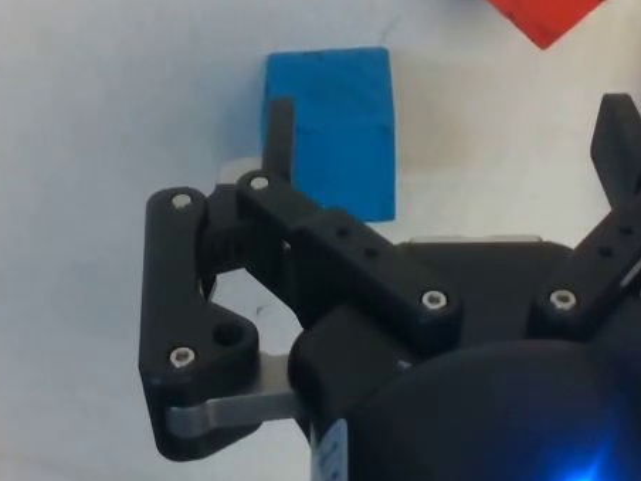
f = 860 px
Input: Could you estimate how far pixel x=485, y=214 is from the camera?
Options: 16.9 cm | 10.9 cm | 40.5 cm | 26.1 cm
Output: 40.5 cm
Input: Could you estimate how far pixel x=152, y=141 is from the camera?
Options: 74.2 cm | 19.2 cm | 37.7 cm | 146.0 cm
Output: 37.7 cm
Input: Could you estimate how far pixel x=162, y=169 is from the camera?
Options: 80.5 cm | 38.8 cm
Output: 38.8 cm
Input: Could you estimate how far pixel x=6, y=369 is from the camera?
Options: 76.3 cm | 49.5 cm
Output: 49.5 cm
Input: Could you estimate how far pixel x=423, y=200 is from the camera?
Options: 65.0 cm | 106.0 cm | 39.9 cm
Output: 39.9 cm
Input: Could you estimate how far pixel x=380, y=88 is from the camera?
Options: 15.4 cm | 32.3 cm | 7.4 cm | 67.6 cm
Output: 32.3 cm
